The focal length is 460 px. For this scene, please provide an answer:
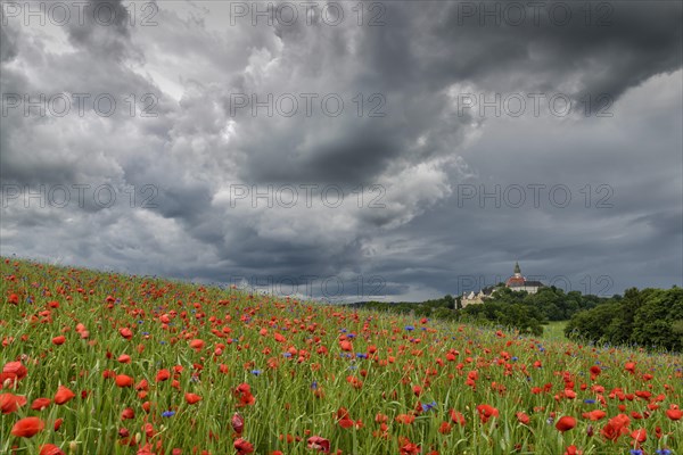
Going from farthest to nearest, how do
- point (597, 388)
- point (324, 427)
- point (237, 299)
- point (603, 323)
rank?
1. point (603, 323)
2. point (237, 299)
3. point (597, 388)
4. point (324, 427)

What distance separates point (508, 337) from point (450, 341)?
9.73ft

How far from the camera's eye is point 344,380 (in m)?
4.64

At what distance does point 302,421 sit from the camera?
3619 mm

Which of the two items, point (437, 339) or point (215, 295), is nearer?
point (437, 339)

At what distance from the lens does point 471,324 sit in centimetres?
1345

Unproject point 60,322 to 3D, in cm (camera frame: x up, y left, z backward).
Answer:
(-114, 336, -554)

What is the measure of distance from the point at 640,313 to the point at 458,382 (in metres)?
52.6

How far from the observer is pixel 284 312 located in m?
11.0

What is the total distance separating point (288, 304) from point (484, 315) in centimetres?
4148

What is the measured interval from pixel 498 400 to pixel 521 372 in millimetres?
1868

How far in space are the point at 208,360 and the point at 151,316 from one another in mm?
2454

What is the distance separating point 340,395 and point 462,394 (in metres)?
1.33

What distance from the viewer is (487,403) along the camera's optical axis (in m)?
4.42

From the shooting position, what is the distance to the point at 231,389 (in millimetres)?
4023

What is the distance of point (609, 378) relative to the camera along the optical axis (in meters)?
7.39

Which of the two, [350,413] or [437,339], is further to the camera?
[437,339]

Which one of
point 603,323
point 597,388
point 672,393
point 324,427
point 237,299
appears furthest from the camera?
point 603,323

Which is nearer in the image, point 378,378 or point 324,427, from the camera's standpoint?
point 324,427

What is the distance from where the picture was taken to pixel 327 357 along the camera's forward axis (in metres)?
6.00

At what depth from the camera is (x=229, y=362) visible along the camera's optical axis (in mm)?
4848

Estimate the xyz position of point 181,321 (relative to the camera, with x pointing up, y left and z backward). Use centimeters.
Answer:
(-149, 254, -736)

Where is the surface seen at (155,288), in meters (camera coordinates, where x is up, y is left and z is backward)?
(-1.48, 4.52, -11.25)
